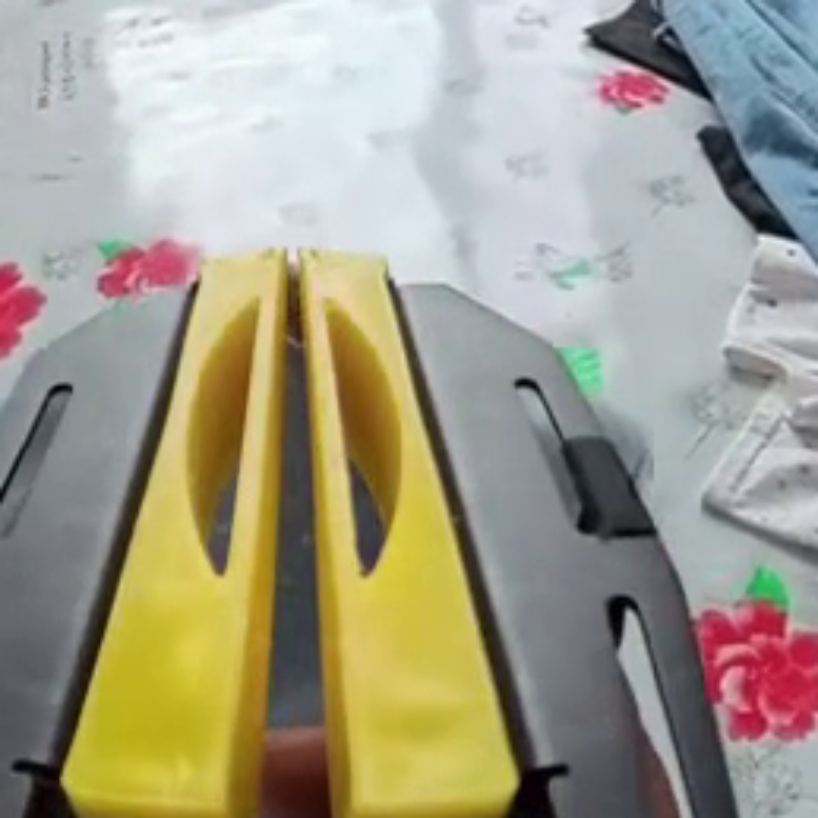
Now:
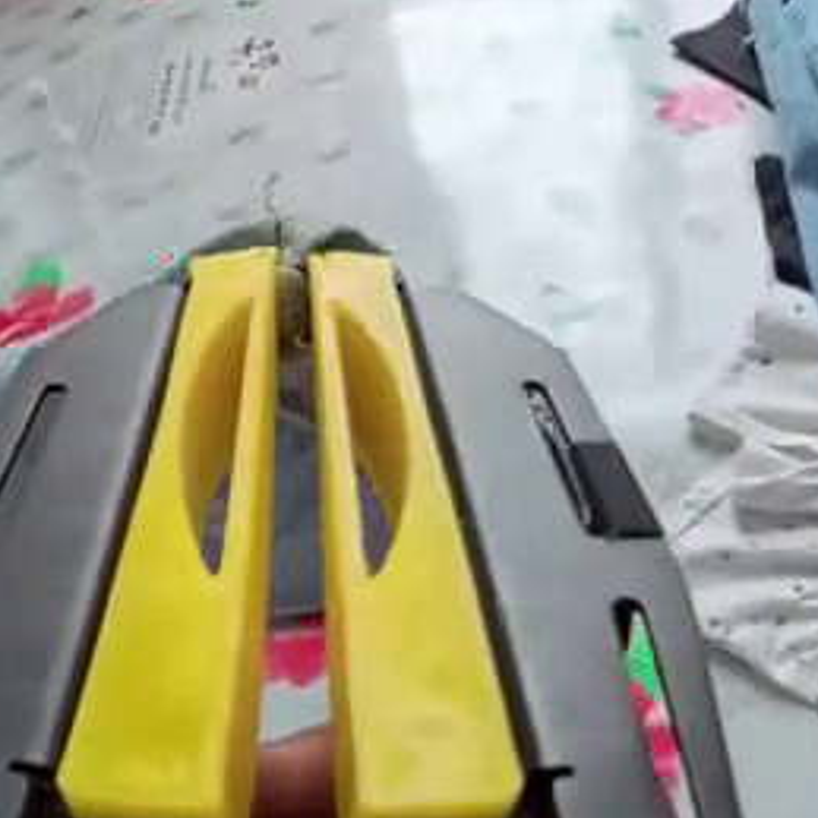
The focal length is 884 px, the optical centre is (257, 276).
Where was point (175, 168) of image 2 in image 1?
[79, 144]
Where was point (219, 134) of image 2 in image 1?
[121, 110]
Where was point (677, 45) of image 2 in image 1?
[589, 35]
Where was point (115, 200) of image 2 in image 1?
[16, 175]
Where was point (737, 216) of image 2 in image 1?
[696, 183]
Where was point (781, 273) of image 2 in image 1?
[759, 226]
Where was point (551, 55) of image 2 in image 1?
[467, 41]
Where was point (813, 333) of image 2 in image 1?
[809, 274]
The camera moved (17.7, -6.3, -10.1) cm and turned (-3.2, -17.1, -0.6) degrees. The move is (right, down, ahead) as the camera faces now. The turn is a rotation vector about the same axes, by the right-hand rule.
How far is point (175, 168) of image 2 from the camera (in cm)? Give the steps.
Match in image 1: (79, 144)
Lens distortion: small
Without the rotation = (79, 144) rotated by (3.2, 17.1, 0.6) degrees = (347, 95)
Shift in x = 347 - 175 = 172 px
Pixels from centre = 347 - 257 = 90 px
Depth = (focal length * move right - pixels from centre * move ahead) / shift = (884 * 17.7 - 90 * (-10.1)) / 172 = (15646.8 - (-909)) / 172 = 16555.8 / 172 = 96.3 cm
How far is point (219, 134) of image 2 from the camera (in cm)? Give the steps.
Match in image 1: (121, 110)
Lens distortion: small
Without the rotation = (121, 110) rotated by (3.2, 17.1, 0.6) degrees = (389, 58)
Shift in x = 389 - 219 = 170 px
Pixels from centre = 389 - 257 = 132 px
Depth = (focal length * move right - pixels from centre * move ahead) / shift = (884 * 17.7 - 132 * (-10.1)) / 170 = (15646.8 - (-1333.2)) / 170 = 16980 / 170 = 99.9 cm
